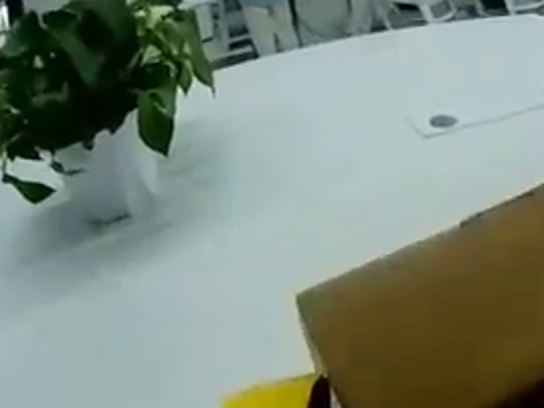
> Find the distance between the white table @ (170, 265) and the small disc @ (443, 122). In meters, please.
0.425 m
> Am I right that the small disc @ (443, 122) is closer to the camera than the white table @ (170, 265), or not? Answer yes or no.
No
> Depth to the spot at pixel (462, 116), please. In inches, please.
22.8 in
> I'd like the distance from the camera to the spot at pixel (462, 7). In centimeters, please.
255.8 cm
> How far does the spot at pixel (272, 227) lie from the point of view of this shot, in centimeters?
47.5 cm
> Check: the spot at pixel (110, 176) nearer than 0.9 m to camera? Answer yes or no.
Yes
